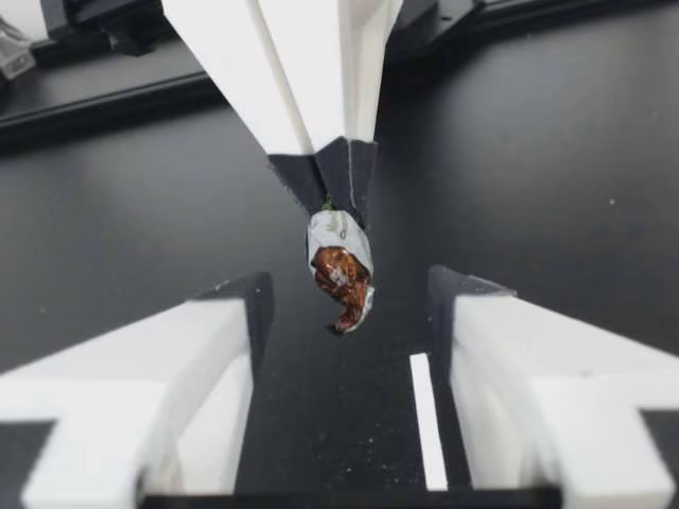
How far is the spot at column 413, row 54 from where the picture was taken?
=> around 572 mm
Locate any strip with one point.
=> column 427, row 419
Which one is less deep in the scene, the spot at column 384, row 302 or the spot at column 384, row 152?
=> the spot at column 384, row 302
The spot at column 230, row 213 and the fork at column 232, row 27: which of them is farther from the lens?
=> fork not visible
